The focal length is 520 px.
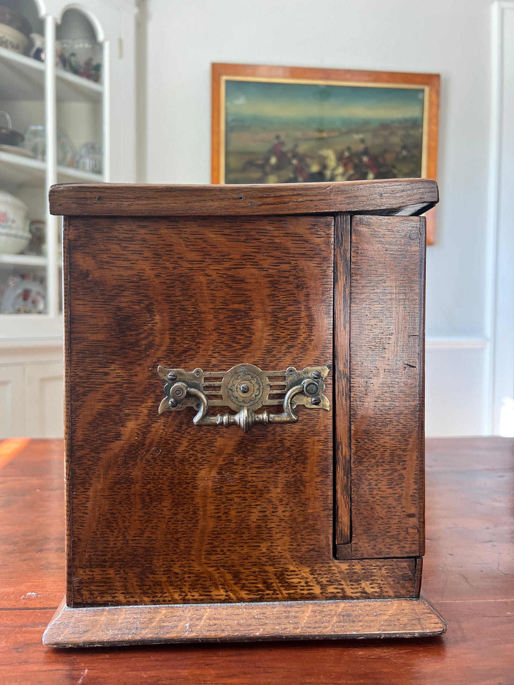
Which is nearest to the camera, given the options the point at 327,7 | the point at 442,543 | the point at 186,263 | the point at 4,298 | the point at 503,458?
the point at 186,263

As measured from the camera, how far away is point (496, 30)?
2.77 m

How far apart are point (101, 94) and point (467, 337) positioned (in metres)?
2.19

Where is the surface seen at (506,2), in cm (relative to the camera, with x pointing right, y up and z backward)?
(134, 183, -277)

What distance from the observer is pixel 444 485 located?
0.88 m

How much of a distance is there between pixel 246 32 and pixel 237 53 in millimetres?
113

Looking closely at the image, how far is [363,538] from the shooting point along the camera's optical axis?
452 mm

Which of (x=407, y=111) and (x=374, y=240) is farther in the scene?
(x=407, y=111)

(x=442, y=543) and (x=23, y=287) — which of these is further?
(x=23, y=287)

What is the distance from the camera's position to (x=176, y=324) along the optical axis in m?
0.44

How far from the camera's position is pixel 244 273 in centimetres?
44

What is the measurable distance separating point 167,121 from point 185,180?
1.00ft

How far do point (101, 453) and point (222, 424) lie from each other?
10cm

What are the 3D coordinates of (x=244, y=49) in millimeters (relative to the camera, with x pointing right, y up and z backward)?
(-65, 1483, -2604)

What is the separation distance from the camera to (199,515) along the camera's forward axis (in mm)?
442

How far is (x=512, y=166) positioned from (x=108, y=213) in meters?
2.99

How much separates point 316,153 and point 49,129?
4.25 ft

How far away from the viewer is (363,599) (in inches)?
17.9

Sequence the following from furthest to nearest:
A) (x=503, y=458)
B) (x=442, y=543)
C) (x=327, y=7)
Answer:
1. (x=327, y=7)
2. (x=503, y=458)
3. (x=442, y=543)

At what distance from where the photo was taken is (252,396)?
0.44 metres

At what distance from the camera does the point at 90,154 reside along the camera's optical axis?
88.7 inches

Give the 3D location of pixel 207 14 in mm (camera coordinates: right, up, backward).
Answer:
(-249, 1637, -2572)

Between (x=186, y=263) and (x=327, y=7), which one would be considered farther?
(x=327, y=7)
